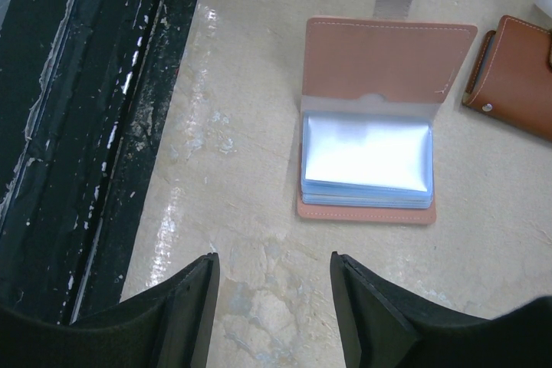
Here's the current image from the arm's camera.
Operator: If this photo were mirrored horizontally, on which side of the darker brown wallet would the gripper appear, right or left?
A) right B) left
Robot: A)
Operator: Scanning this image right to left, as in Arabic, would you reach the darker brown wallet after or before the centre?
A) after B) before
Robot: B)
